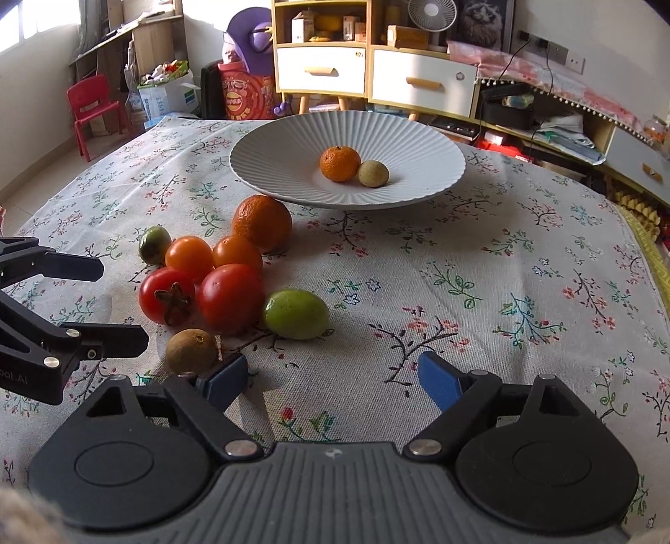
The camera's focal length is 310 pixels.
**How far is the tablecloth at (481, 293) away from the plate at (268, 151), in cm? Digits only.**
22.6

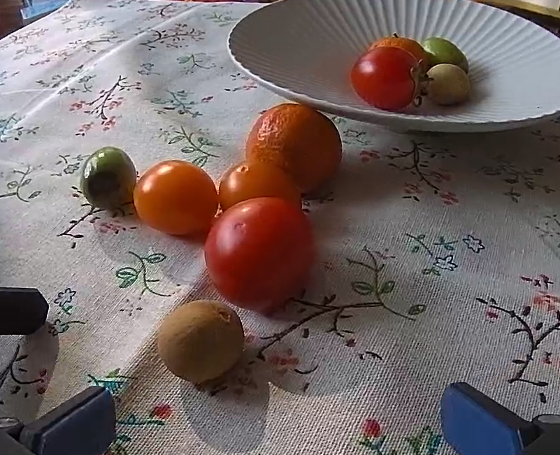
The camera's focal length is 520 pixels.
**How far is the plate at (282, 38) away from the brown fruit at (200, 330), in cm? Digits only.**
21.7

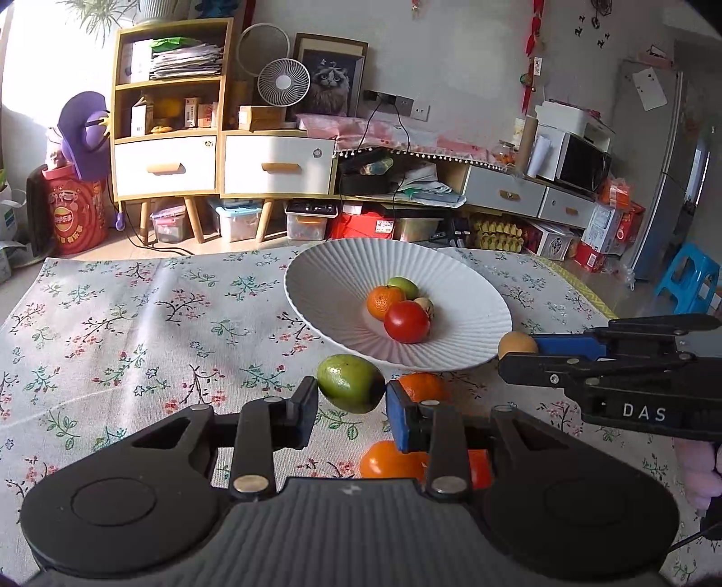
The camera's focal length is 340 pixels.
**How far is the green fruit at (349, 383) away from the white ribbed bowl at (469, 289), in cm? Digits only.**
23.8

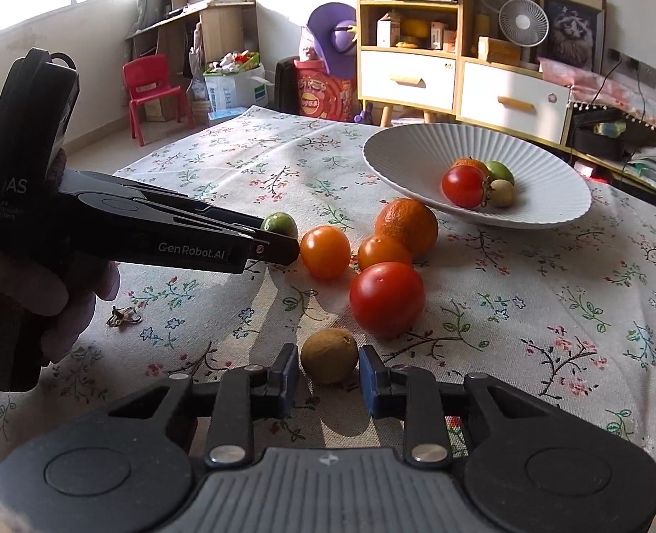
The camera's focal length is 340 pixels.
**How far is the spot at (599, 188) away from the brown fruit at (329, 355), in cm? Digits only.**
38.9

